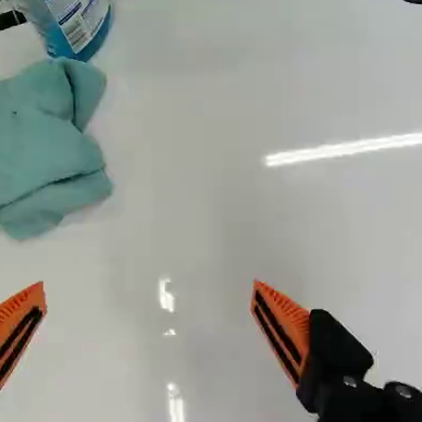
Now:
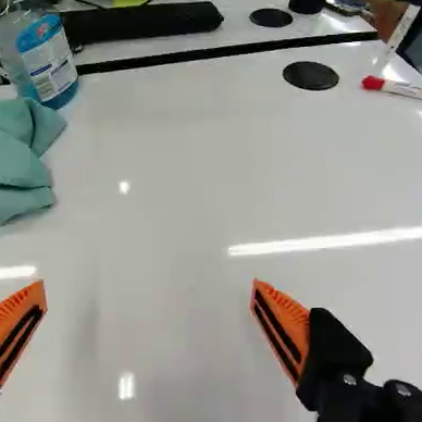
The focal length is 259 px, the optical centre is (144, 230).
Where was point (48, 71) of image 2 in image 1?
[77, 13]
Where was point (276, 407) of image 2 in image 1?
hidden
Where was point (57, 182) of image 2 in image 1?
[108, 159]
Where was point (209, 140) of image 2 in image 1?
[279, 94]
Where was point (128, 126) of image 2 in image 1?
[179, 78]
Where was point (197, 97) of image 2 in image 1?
[264, 22]
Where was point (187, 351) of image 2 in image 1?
[252, 338]
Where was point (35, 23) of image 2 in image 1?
out of view
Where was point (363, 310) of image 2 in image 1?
out of view
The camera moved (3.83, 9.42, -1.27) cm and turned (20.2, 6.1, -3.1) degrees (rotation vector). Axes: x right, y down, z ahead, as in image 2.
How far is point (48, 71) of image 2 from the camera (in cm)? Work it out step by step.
In image 1: (77, 13)
Lens distortion: small
Without the rotation = (77, 13) rotated by (-20.2, -6.1, 3.1) degrees = (70, 130)
Parallax in y = 130 − 71 = 59 px
Pixels from centre = 130 − 230 = -100 px
Depth = (focal length × move down − pixels from centre × move ahead) ÷ parallax = (259 × 9.42 − (-100) × (-1.27)) ÷ 59 = (2439.78 − 127) ÷ 59 = 2312.78 ÷ 59 = 39.2 cm
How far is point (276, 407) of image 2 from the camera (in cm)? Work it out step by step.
In image 1: hidden, so can't triangulate
Estimated depth ≈ 20.7 cm
